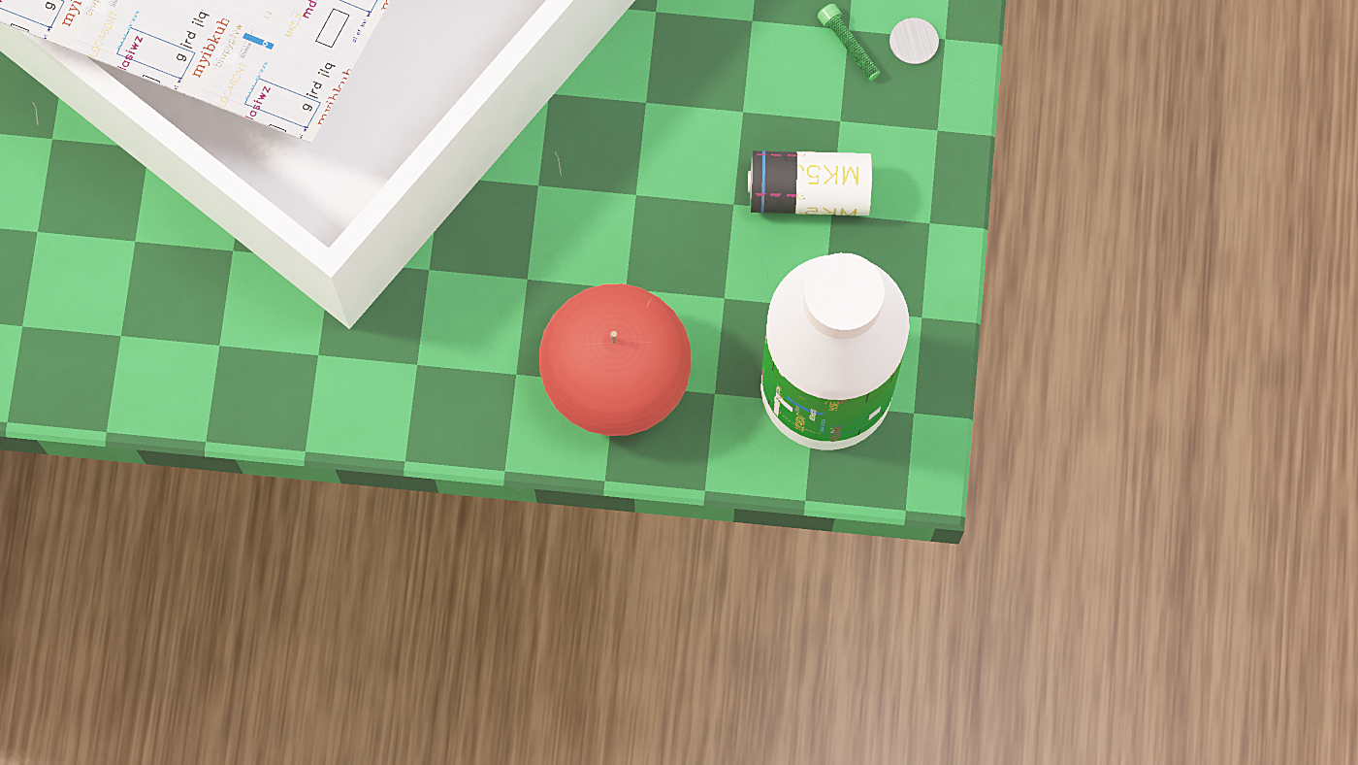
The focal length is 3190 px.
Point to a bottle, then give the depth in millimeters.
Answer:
(833, 350), 1215 millimeters

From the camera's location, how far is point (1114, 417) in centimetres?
213.2

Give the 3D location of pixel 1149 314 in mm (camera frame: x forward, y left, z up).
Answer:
(2150, -317, 46)

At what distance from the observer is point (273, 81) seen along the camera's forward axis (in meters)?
1.287

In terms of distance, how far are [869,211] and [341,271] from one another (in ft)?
0.737

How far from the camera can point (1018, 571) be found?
2105 mm

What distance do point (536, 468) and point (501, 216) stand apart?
0.111 meters

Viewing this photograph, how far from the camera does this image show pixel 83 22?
1.253 meters

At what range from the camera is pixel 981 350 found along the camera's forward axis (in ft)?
7.032

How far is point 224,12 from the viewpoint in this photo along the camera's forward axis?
126.6 cm

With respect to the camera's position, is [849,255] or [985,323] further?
[985,323]

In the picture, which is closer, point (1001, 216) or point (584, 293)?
point (584, 293)

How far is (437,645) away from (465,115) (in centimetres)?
85.8

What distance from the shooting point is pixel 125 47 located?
126.3 cm

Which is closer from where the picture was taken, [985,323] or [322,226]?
[322,226]

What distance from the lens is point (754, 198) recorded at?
4.366 ft

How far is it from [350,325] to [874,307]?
253 millimetres

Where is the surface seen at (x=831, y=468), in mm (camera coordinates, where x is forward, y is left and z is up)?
(1323, -63, -36)

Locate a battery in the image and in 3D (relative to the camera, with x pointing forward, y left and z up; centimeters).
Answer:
[810, 182], at (132.8, -5.5, 8.3)
